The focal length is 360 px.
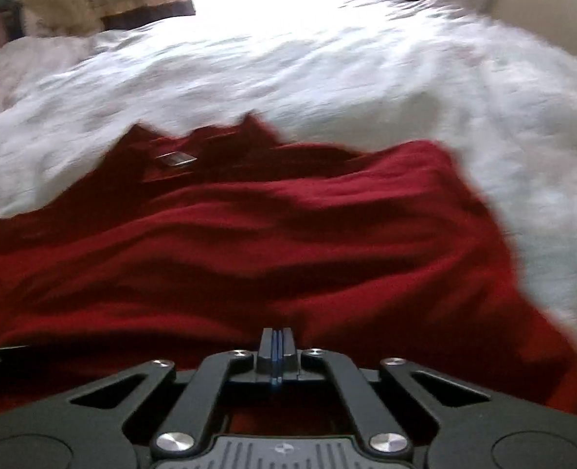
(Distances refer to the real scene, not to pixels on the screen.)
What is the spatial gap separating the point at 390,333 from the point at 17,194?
453 millimetres

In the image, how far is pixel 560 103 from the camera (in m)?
0.361

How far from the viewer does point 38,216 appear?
0.988 ft

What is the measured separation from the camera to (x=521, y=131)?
1.039 feet

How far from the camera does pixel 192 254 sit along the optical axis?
0.212 meters

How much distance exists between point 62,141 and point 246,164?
13.74 inches

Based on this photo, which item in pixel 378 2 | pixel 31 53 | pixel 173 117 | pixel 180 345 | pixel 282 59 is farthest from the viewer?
pixel 378 2

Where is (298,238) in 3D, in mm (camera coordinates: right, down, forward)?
(6, 2, 213)

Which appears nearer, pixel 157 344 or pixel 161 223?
pixel 157 344

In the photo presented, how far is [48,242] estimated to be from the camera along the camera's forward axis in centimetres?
27.2

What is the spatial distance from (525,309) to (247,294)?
0.145 metres

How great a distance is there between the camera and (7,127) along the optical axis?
1.972 ft

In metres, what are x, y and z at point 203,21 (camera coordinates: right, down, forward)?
(-0.318, -0.806, 1.173)

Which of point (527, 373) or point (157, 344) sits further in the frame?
point (157, 344)

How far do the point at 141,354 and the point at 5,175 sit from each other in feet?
1.435

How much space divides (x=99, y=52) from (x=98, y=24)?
2.068ft

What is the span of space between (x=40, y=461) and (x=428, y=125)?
366mm

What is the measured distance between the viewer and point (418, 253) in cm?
18.3

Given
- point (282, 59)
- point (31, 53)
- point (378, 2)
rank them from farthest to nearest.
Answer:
point (378, 2) > point (31, 53) > point (282, 59)

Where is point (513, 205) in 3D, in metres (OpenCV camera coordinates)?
(0.157, -0.023, 0.219)

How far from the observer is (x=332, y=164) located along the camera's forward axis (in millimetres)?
291

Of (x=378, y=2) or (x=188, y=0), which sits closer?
(x=378, y=2)

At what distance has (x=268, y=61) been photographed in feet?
1.945
